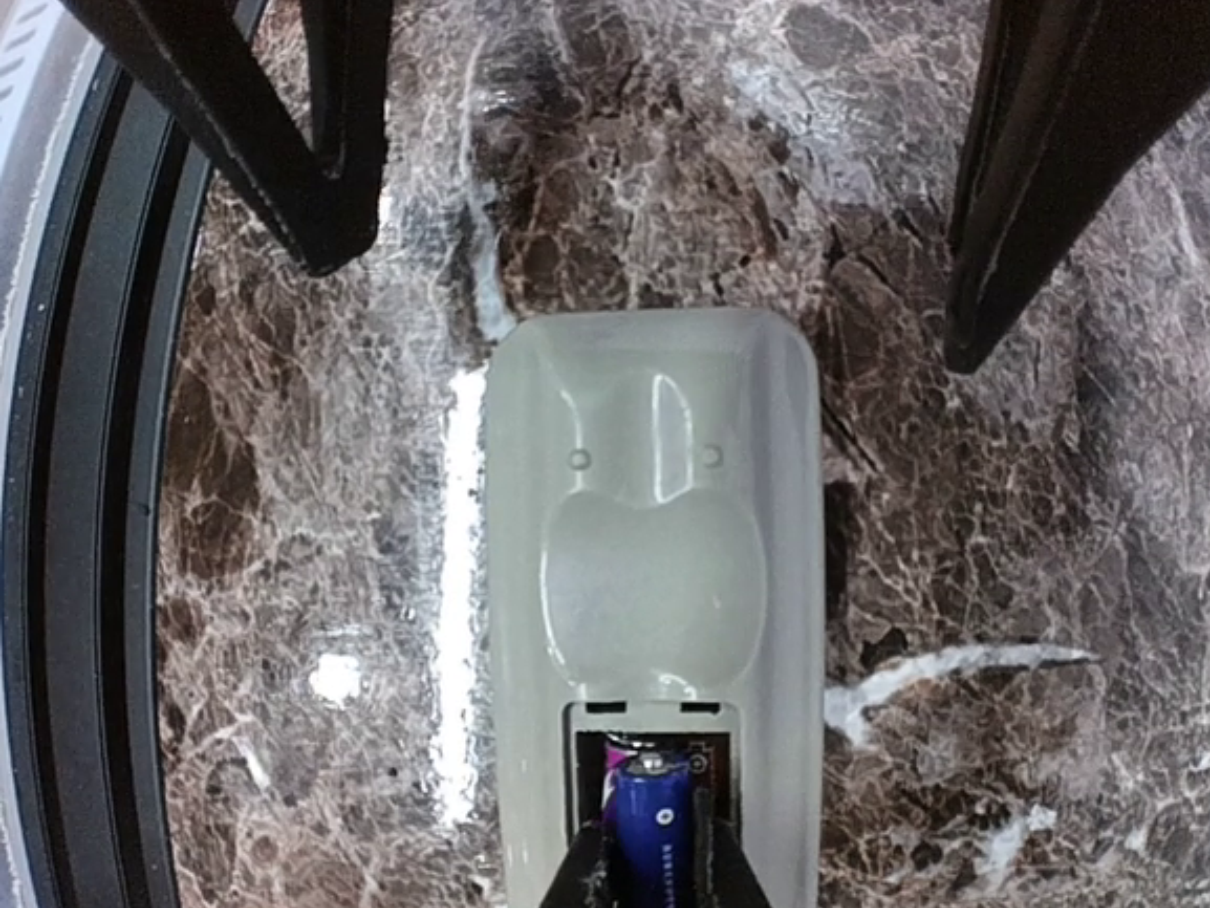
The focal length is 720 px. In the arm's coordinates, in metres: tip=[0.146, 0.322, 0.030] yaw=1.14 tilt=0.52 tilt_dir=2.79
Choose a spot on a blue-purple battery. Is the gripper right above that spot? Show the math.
Blue-purple battery: pixel (655, 795)
Where the gripper would land: (660, 808)
Offset right in the image ≈ 0.001 m
Offset up in the image ≈ 0.013 m
Image right, in the arm's axes = (cos(yaw), sin(yaw)) = (cos(1.14), sin(1.14)) = (0.418, 0.909)
Image up, in the arm's axes = (-sin(yaw), cos(yaw)) = (-0.909, 0.418)
Move = offset right × image right + offset up × image up = 0.001 × (0.418, 0.909) + 0.013 × (-0.909, 0.418) = (-0.011, 0.006) m
Goal = tip + move = (0.146, 0.322) + (-0.011, 0.006) = (0.135, 0.328) m
Distance to move = √((-0.011)² + 0.006²) = 0.013 m
Lined up (within 0.02 m)? 0.013 < 0.02, so yes
